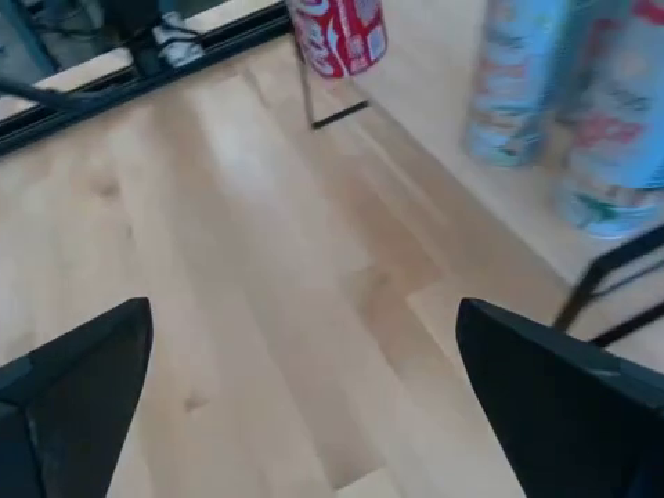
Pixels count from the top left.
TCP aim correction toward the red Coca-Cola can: right 2in, then up 4in
